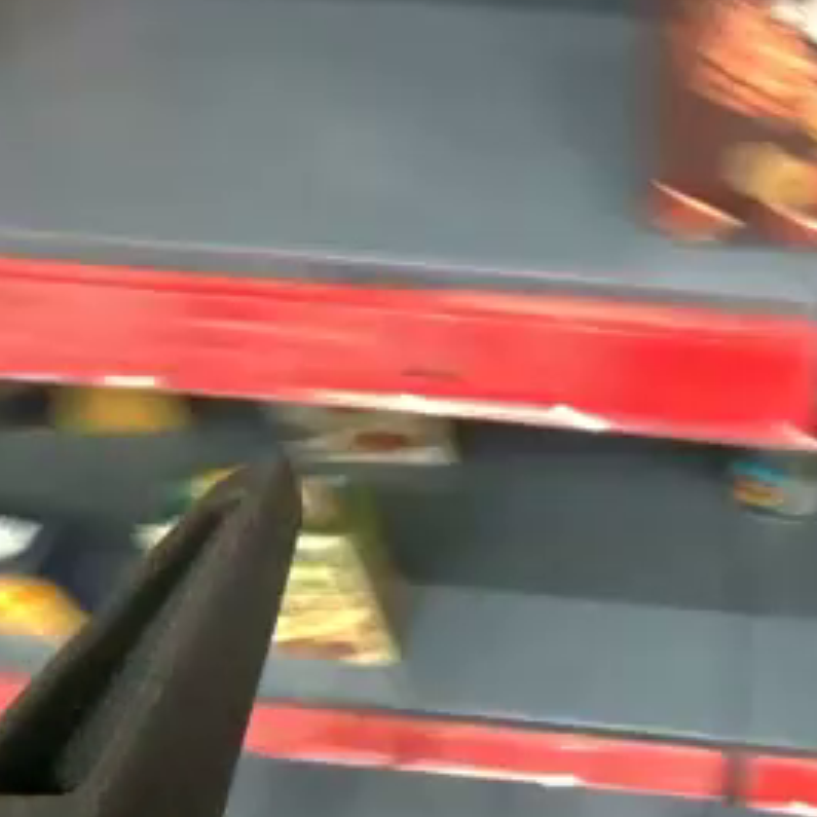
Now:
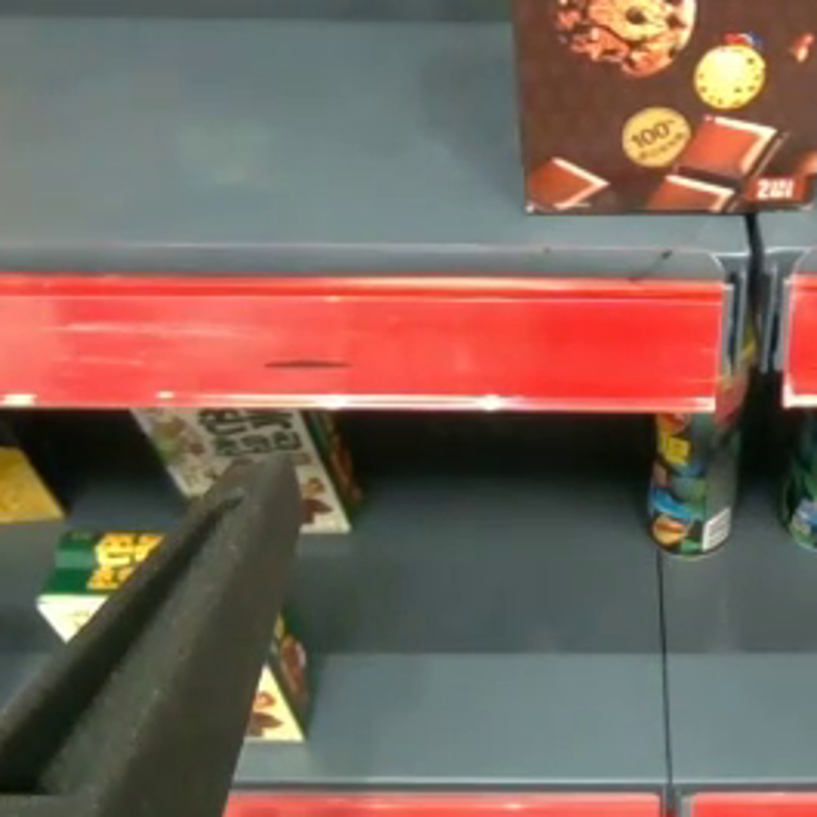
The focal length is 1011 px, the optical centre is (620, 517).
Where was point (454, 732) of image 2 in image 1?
[535, 675]
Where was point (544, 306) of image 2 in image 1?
[666, 342]
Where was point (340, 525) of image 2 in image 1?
[438, 459]
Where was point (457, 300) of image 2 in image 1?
[583, 330]
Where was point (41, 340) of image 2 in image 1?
[188, 335]
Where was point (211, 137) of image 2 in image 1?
[353, 138]
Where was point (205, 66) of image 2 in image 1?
[348, 56]
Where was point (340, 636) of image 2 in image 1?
[433, 569]
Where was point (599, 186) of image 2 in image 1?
[734, 225]
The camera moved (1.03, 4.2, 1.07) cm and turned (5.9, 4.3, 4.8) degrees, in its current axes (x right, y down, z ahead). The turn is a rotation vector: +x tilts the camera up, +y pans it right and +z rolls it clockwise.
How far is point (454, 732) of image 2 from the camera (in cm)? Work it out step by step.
Same point in image 1: (535, 675)
Lens distortion: small
Corrected for the turn = (535, 675) rotated by (-5.9, -4.3, -4.8) degrees = (474, 796)
Parallax in y = 796 - 732 = 64 px
Pixels from centre = 796 - 517 = 279 px
Depth = (focal length * move down - pixels from centre * move ahead) / parallax = (1011 * 4.2 - 279 * 1.07) / 64 = (4246.2 - 298.53) / 64 = 3947.67 / 64 = 61.7 cm
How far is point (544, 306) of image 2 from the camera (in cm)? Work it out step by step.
Same point in image 1: (666, 342)
Lens distortion: small
Corrected for the turn = (666, 342) rotated by (-5.9, -4.3, -4.8) degrees = (580, 448)
Parallax in y = 448 - 306 = 142 px
Pixels from centre = 448 - 517 = -69 px
Depth = (focal length * move down - pixels from centre * move ahead) / parallax = (1011 * 4.2 - (-69) * 1.07) / 142 = (4246.2 - (-73.83)) / 142 = 4320.03 / 142 = 30.4 cm
